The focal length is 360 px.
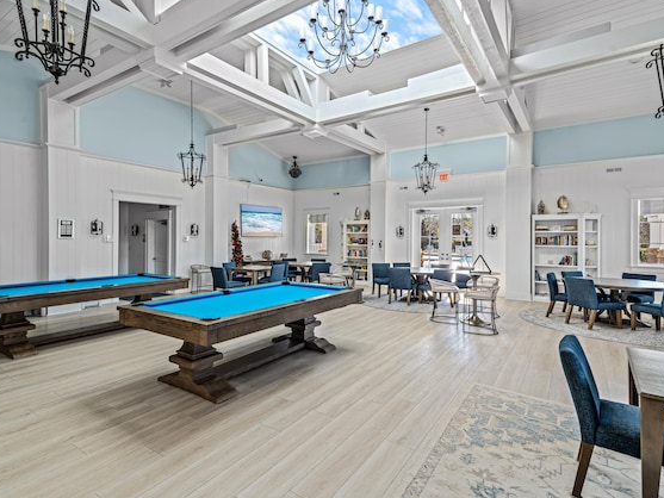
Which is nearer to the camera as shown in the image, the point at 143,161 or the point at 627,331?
the point at 627,331

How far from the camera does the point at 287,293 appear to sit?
14.7 ft

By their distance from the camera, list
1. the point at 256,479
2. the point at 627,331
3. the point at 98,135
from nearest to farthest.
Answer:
1. the point at 256,479
2. the point at 627,331
3. the point at 98,135

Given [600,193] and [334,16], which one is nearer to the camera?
[334,16]

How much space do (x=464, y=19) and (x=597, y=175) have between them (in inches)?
225

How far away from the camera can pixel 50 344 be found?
4.59 metres

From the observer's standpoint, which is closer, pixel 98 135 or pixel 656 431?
pixel 656 431

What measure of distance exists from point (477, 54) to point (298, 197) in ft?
27.3

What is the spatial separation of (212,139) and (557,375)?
28.8ft

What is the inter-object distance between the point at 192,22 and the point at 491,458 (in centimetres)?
507

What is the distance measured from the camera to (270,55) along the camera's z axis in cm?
670

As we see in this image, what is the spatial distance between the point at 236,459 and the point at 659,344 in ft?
18.4

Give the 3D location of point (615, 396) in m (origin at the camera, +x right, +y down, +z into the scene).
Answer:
(2.52, 1.31, 3.28)

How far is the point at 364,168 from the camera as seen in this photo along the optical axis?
11048 millimetres

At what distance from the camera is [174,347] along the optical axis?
14.9ft

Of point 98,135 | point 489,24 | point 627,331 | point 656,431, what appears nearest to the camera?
point 656,431

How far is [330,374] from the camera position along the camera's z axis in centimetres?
373

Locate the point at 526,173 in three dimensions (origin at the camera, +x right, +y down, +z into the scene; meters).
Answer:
(4.39, -1.71, 8.27)

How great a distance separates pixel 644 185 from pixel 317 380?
25.6 ft

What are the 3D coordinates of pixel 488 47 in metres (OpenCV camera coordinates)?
(1.88, -2.44, 4.39)

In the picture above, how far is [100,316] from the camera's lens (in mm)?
6196

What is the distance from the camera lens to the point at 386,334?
5355 mm

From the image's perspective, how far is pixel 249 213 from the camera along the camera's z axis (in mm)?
10716
